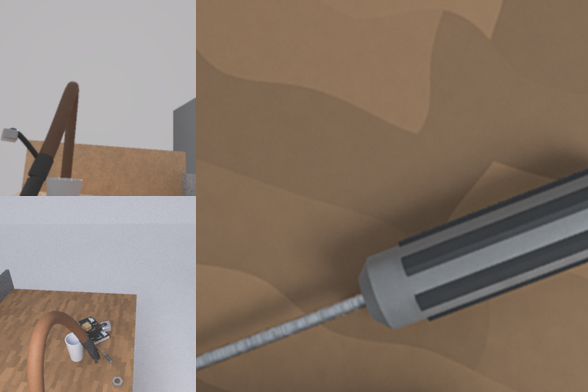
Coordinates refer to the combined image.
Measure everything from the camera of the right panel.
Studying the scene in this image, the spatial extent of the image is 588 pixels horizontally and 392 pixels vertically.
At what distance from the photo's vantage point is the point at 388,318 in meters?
0.18

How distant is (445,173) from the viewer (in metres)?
0.19

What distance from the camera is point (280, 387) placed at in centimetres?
19.3

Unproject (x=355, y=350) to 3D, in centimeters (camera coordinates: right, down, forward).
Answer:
(-0.8, 3.2, 19.1)

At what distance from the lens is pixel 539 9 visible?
19.1cm

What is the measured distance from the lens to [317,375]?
192 mm

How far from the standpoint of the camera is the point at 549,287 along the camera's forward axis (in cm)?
18.6

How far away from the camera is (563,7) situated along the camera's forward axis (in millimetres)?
190

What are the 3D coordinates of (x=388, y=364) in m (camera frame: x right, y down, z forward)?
(-0.001, 0.035, 0.190)

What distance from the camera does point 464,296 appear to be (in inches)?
6.92

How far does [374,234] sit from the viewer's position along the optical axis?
193 mm
